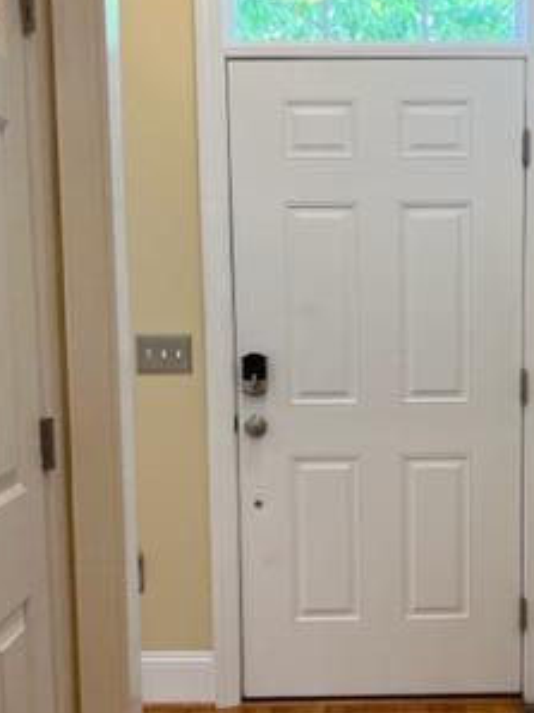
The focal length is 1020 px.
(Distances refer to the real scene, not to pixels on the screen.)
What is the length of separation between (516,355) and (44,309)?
5.80 feet

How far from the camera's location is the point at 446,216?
314 centimetres

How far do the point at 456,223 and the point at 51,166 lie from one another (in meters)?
1.60

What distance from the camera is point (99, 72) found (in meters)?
1.86

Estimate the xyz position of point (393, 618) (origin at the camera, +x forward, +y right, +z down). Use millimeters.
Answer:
(3213, 407, 843)

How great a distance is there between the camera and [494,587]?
3175mm

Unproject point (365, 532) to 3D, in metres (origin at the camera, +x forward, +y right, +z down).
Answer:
(3.21, 0.31, 0.56)

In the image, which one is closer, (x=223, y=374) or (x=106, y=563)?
(x=106, y=563)

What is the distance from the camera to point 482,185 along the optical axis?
3129 mm

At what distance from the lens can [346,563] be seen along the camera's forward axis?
3.22m

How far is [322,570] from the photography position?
3221 mm

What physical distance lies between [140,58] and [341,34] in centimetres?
61

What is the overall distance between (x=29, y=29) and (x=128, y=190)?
1444 millimetres

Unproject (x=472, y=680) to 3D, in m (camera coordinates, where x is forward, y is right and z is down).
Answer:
(3.19, 0.66, 1.05)

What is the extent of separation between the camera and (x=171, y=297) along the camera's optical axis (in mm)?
3248

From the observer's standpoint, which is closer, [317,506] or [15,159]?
[15,159]

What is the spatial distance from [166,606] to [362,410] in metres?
0.89

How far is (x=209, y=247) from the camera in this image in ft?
10.5

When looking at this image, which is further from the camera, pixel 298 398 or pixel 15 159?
pixel 298 398

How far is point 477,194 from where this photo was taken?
313cm

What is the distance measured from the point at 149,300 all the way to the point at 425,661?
1444 millimetres
